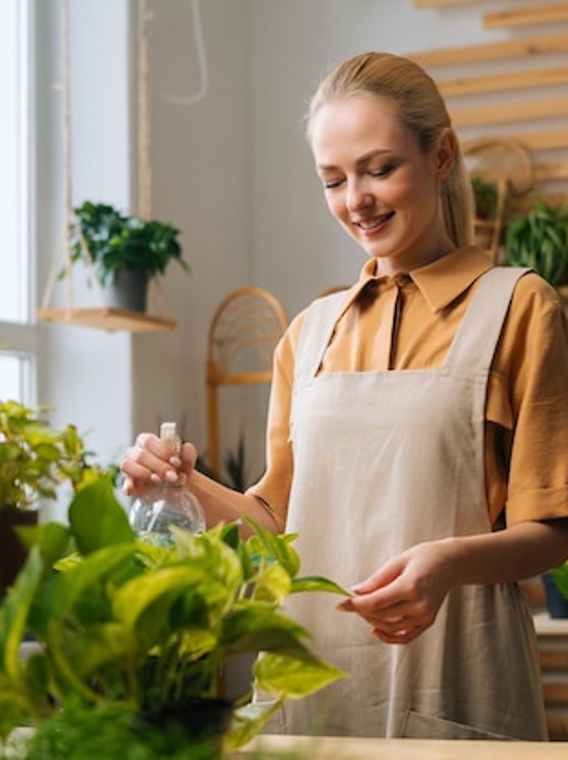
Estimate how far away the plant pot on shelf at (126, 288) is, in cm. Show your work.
Endpoints: (129, 269), (129, 311)
Physical size ≈ 12.3 cm
Size in the image = 311 - 269 = 42 px
Focal length ≈ 1350 px
Distance from the camera = focal length · physical size / size in the image = 1350 · 12.3 / 42 = 395.4 cm
